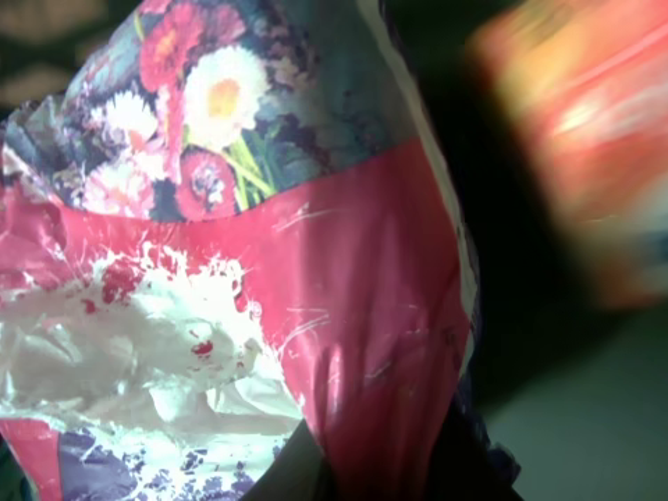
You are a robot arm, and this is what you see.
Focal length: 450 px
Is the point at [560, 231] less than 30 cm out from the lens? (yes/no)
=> Yes.
